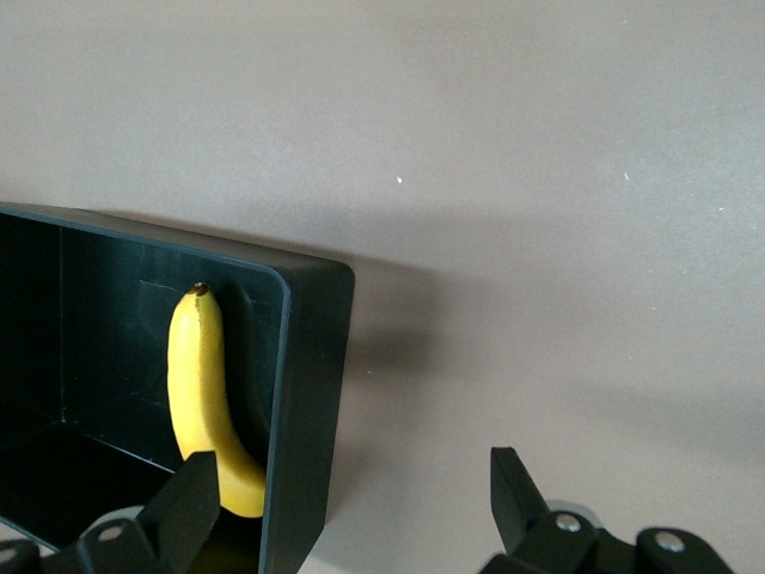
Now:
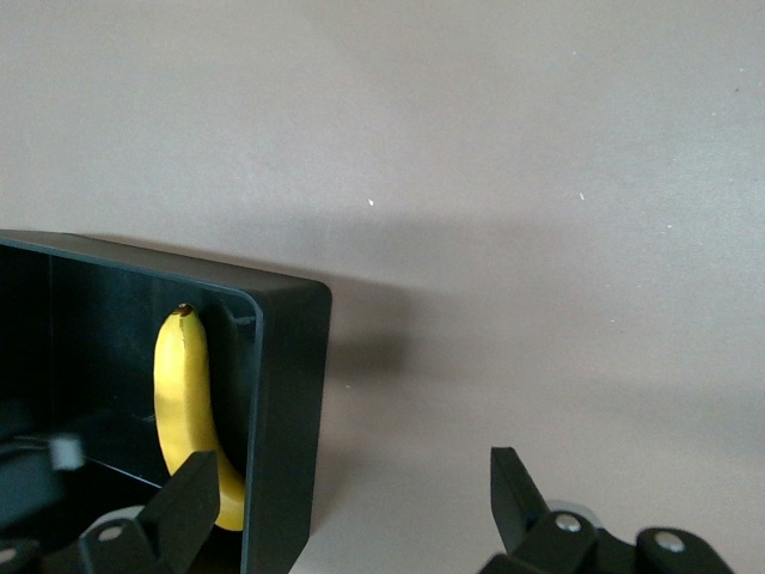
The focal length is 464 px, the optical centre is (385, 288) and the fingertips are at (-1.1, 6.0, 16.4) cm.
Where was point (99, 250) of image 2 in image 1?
[112, 224]
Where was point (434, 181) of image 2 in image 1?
[467, 158]
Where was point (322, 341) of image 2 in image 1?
[344, 324]
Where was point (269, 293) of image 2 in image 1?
[296, 270]
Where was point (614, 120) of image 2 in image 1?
[666, 94]
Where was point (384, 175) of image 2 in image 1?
[414, 151]
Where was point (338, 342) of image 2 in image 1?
[360, 326]
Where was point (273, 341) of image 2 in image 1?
[298, 321]
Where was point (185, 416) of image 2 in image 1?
[200, 400]
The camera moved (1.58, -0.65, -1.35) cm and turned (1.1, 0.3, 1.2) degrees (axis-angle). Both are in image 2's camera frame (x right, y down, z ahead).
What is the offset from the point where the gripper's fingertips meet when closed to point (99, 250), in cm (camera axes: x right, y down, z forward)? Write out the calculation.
Same point in image 1: (112, 224)
Lens distortion: small
Corrected for the turn = (112, 224) rotated by (-1.1, -0.3, -1.2) degrees = (108, 239)
Shift in y = 239 - 250 = -11 px
Pixels from centre = 239 - 288 = -49 px
Depth = (focal length * move down - pixels from centre * move ahead) / shift = (464 * (-0.65) - (-49) * (-1.35)) / (-11) = (-301.6 - 66.15) / (-11) = -367.75 / (-11) = 33.4 cm
Right of the camera: about -20.8 cm
Down from the camera: about -2.8 cm
From the fingertips = (right, down, depth) - fingertips = (-20.8, -2.8, 33.4) - (-1.1, 6.0, 16.4) = (-19.7, -8.8, 17.0) cm
Between the fingers? no
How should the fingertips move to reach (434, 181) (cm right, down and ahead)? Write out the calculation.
Same point in image 1: (467, 158)
Lens distortion: small
Corrected for the turn = (467, 158) rotated by (-1.1, -0.3, -1.2) degrees = (461, 166)
Shift in x = 461 - 434 = 27 px
Pixels from centre = 461 - 385 = 76 px
Depth = (focal length * move right - pixels from centre * move ahead) / shift = (464 * 1.58 - 76 * (-1.35)) / 27 = (733.12 - (-102.6)) / 27 = 835.72 / 27 = 31.0 cm
Right of the camera = (x - centre x) * depth / focal length = (434 - 385) * 31.0 / 464 = 3.3 cm
Down from the camera = (y - centre y) * depth / focal length = (181 - 288) * 31.0 / 464 = -7.1 cm
From the fingertips = (right, down, depth) - fingertips = (3.3, -7.1, 31.0) - (-1.1, 6.0, 16.4) = (4.4, -13.1, 14.6) cm
Between the fingers? no
